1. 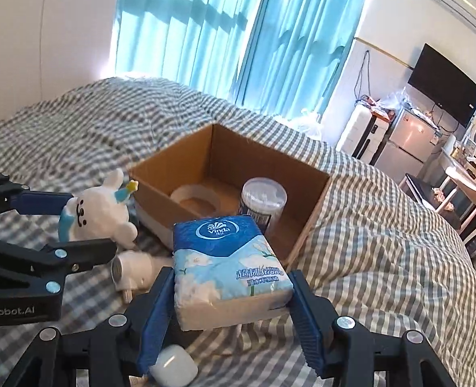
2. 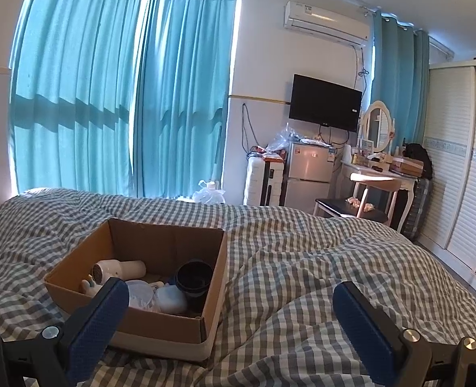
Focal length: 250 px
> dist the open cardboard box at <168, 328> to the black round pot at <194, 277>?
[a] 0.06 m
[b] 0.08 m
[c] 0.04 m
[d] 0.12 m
d
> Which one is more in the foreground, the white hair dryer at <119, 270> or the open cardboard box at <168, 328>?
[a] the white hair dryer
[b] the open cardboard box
b
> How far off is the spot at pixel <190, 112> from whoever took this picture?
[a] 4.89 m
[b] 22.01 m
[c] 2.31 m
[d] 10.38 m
c
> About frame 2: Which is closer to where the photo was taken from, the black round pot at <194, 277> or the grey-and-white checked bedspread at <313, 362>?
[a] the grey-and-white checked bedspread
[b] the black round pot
a
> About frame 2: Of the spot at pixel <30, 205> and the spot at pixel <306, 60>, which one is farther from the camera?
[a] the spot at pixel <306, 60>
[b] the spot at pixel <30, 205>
a
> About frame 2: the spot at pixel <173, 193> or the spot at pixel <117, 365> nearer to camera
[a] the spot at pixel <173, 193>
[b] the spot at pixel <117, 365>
b
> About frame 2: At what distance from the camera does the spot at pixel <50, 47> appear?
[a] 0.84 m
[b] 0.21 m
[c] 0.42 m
a
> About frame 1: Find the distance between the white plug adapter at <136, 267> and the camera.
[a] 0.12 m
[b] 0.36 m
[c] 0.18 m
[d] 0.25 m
d
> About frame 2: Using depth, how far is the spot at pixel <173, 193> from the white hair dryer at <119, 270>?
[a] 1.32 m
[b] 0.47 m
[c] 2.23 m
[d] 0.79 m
c
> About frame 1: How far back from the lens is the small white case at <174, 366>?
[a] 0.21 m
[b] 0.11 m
a
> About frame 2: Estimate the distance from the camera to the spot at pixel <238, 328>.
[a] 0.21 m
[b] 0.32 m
b
